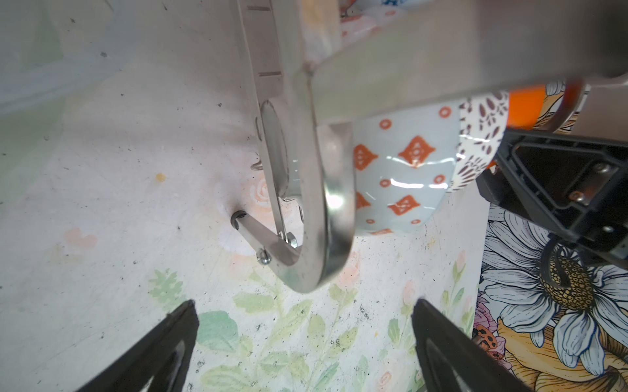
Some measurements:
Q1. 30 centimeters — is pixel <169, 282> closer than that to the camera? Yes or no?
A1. yes

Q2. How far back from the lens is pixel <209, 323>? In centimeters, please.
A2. 19.5 centimeters

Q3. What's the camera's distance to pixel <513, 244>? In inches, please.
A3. 21.6 inches

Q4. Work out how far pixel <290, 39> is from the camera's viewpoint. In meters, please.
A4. 0.051 meters

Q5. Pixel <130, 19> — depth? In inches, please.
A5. 5.7 inches

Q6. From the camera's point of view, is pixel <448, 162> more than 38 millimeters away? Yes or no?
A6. yes

